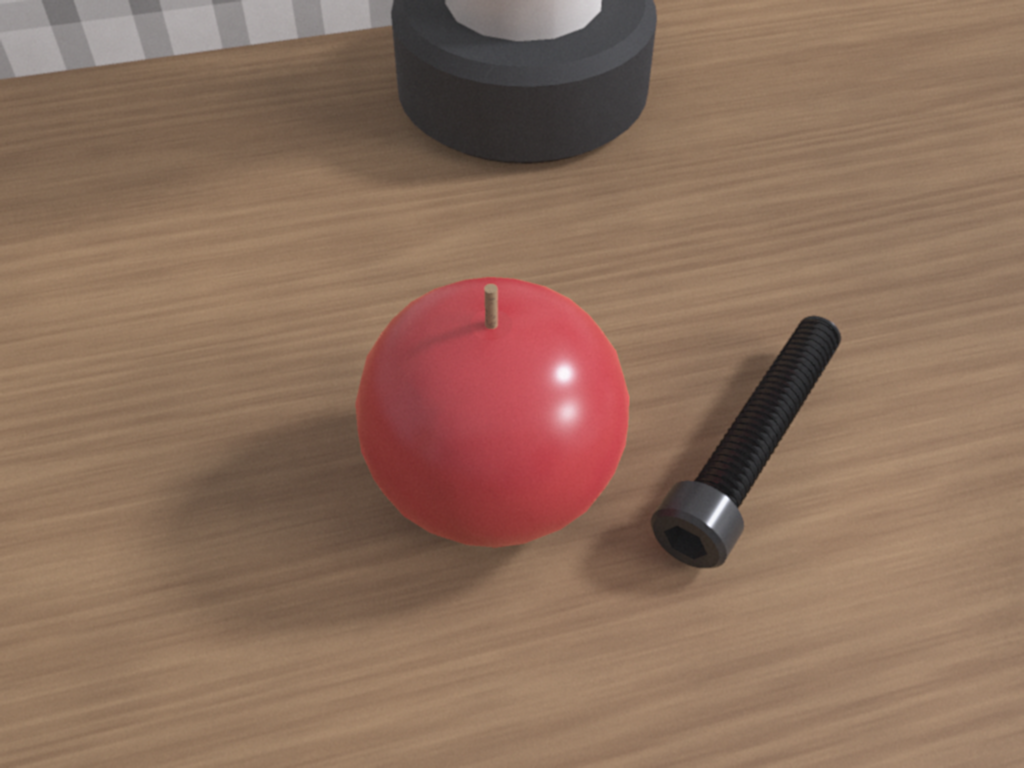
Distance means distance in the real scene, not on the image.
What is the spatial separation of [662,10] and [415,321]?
22.8 centimetres

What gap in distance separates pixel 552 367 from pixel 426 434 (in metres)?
0.028

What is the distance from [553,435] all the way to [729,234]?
131 millimetres

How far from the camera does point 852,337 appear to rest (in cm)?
28.5

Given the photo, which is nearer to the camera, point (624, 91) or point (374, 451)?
point (374, 451)

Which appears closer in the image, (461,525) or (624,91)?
(461,525)

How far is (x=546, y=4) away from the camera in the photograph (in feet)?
1.007

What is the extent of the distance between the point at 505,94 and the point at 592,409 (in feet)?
0.441

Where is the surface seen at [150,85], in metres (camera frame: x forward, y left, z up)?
(0.360, 0.123, 0.102)

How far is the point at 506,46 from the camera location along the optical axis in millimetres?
313

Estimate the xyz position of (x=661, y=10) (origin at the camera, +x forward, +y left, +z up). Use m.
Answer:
(0.392, -0.056, 0.139)

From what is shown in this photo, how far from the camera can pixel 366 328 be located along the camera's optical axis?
0.286m

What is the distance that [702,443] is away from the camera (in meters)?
0.261

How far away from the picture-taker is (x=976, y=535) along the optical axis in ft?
0.802

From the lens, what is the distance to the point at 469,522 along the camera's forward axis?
8.40 inches

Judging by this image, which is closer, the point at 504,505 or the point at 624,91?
the point at 504,505

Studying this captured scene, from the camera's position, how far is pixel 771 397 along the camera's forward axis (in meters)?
0.252
